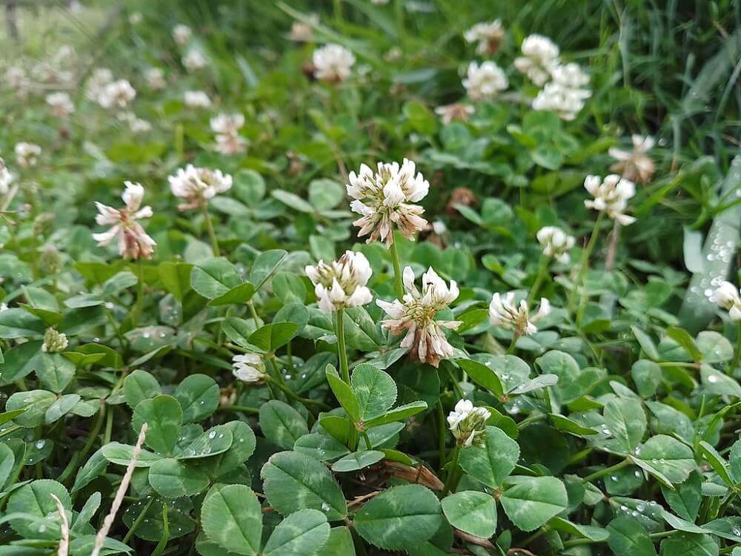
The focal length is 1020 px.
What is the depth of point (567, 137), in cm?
36.8
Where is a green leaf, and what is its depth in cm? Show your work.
Position in the image: (301, 485)
Edges: (262, 466), (347, 508)
Size in pixels = √((347 − 262)² + (508 − 466)²) = 95 px
Physical size ≈ 2.0 cm
Depth = focal length × physical size ÷ size in pixels = 1020 × 2.0 ÷ 95 = 21.5 cm
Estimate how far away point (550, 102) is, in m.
0.367
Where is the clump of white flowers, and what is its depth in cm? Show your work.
Position in the image: (422, 316)
Edges: (410, 267), (426, 362)
Size in pixels = √((426 − 410)² + (362 − 267)²) = 96 px
Physical size ≈ 2.2 cm
Depth = focal length × physical size ÷ size in pixels = 1020 × 2.2 ÷ 96 = 23.4 cm
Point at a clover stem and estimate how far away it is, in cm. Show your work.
Position in the image: (585, 261)
Edges: (569, 311), (601, 212)
Size in pixels = √((601 − 569)² + (311 − 212)²) = 104 px
Physical size ≈ 3.1 cm
Depth = focal length × physical size ÷ size in pixels = 1020 × 3.1 ÷ 104 = 30.4 cm
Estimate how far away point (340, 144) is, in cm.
38.0
